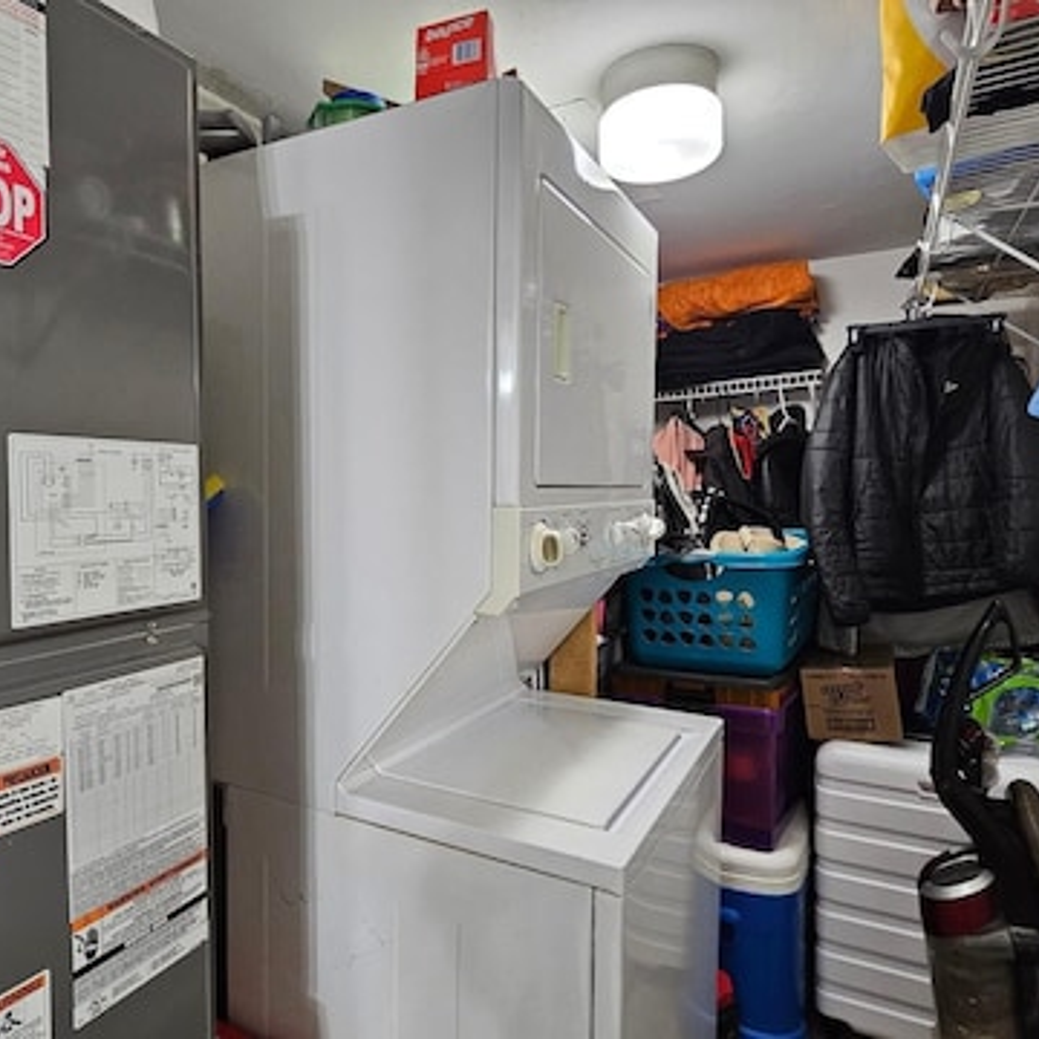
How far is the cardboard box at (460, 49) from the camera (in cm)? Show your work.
Edges: (488, 11), (416, 100)
True span ≈ 21.4 cm
Apparent span = √((488 - 416)² + (100 - 11)²) = 114 px
Focal length ≈ 750 px
Depth = focal length × true span / apparent span = 750 × 21.4 / 114 = 140.8 cm
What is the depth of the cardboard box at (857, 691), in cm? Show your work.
Edges: (800, 696), (899, 696)
True span ≈ 28.9 cm
Apparent span = 899 - 800 = 99 px
Depth = focal length × true span / apparent span = 750 × 28.9 / 99 = 218.9 cm
